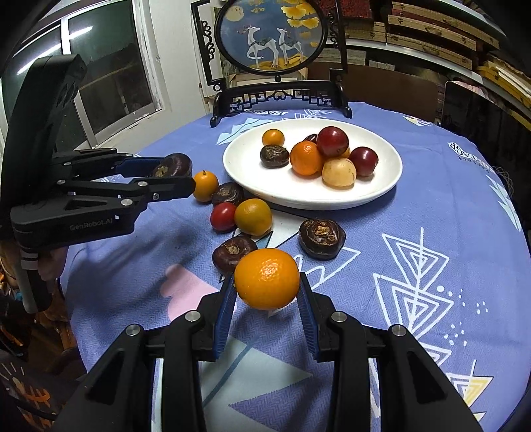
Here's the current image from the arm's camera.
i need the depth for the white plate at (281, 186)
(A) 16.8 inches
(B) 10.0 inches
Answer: (B) 10.0 inches
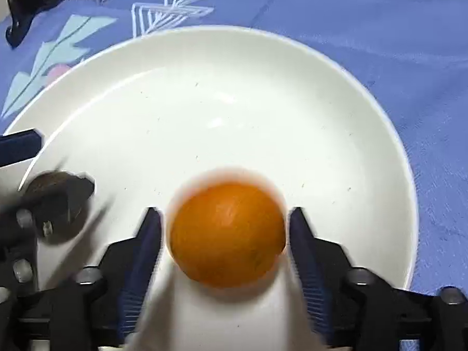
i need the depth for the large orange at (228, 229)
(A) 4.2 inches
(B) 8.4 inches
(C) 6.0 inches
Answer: (A) 4.2 inches
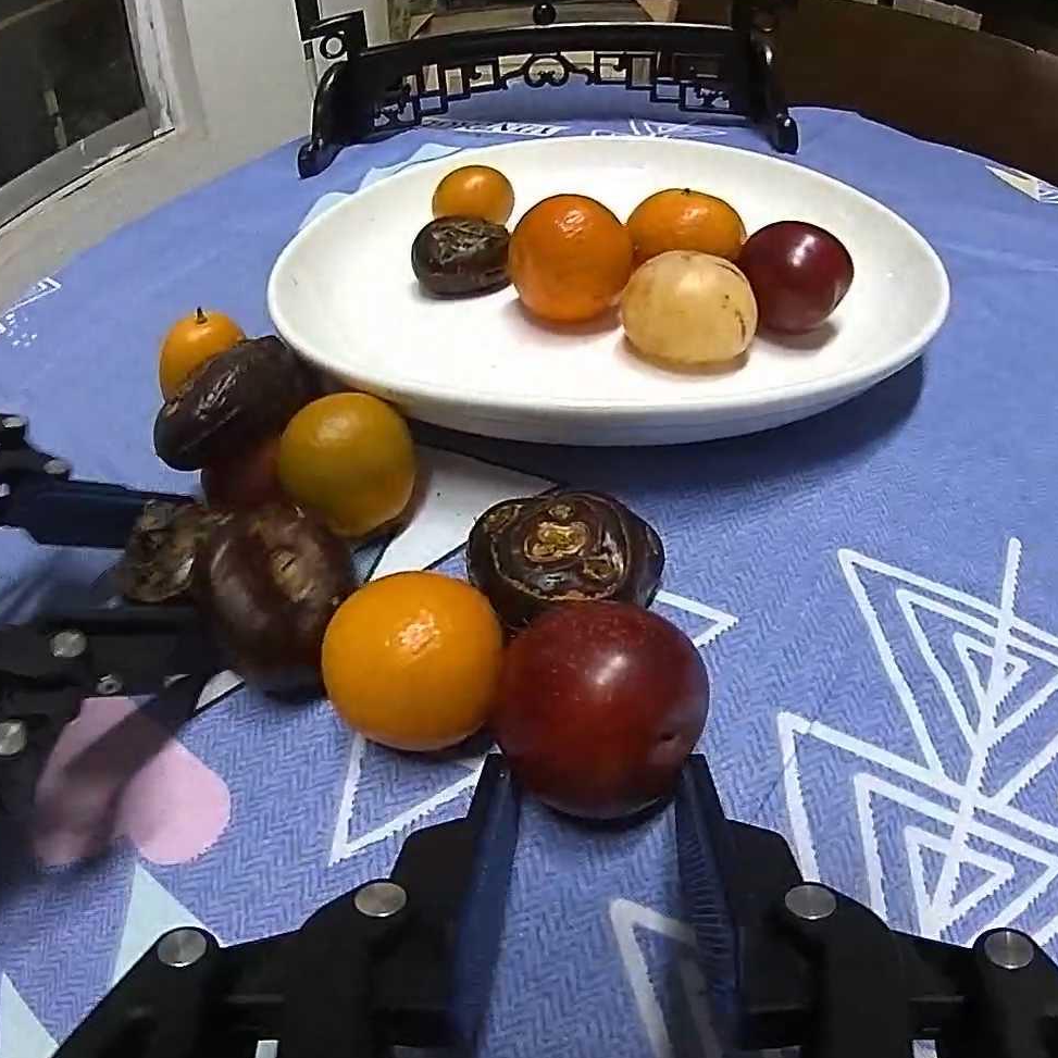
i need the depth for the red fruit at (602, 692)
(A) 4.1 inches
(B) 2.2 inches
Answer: (A) 4.1 inches
